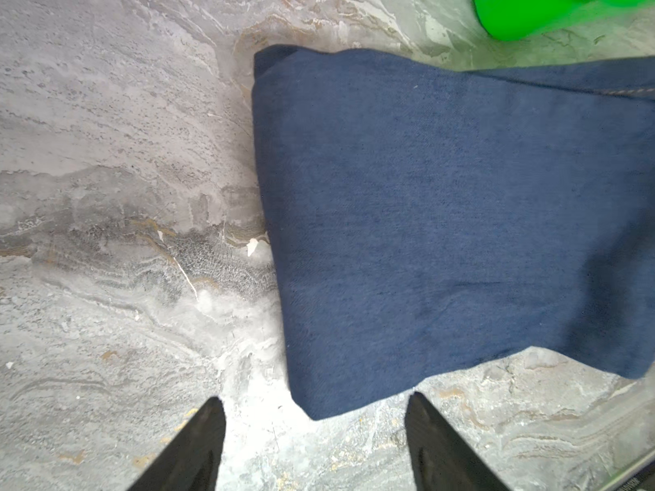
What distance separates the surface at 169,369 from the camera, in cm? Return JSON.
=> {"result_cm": 18.5}
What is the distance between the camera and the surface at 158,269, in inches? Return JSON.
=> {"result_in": 7.3}
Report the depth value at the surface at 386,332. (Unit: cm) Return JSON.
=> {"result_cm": 20.8}
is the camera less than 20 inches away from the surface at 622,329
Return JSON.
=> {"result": true}
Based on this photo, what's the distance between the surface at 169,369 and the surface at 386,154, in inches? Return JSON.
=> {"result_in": 7.9}
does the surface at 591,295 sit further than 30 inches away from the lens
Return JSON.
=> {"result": false}
